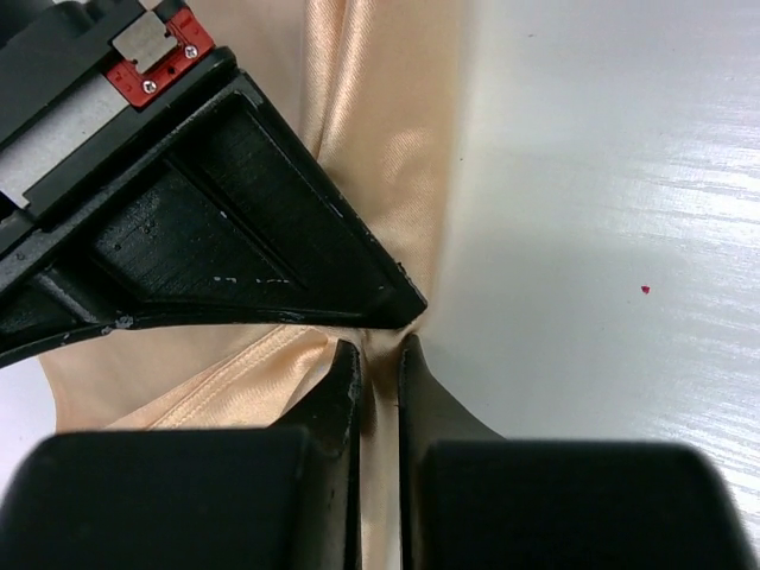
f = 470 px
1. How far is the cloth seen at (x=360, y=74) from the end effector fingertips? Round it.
9 centimeters
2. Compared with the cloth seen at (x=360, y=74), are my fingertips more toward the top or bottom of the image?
bottom
